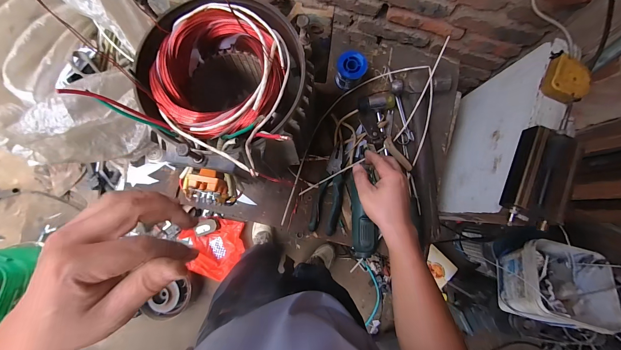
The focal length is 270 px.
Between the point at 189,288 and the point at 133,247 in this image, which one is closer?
the point at 133,247

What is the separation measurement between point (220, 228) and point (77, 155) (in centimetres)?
92.1

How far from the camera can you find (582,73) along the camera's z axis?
0.46 metres

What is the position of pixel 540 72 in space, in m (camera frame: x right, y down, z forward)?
(0.433, -0.192, 0.502)

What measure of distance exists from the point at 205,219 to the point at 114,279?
1.20m

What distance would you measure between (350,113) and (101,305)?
0.51 m

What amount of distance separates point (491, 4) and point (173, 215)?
0.84 meters

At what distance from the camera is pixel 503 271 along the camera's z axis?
89.5 centimetres

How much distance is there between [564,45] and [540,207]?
0.33 metres

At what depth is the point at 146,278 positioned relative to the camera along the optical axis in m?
0.19

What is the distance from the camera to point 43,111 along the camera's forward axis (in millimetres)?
401

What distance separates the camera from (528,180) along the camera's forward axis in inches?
16.74

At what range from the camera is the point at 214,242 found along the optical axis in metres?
1.37

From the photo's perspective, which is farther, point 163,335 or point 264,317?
point 163,335

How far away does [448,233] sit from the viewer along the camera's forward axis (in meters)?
1.26

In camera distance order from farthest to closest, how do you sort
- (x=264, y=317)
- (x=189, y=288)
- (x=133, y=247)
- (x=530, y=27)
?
(x=189, y=288) > (x=530, y=27) > (x=264, y=317) > (x=133, y=247)

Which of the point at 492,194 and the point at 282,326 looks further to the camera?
the point at 492,194

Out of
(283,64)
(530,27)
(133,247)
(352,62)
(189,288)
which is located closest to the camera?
(133,247)

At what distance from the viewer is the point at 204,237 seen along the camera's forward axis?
4.466 feet

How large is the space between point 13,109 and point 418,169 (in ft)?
2.39

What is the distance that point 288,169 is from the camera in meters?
0.58

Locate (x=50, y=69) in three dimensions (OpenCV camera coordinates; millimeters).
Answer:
(-472, -191, 484)

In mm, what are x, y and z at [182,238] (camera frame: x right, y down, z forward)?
(-644, 318, 1339)
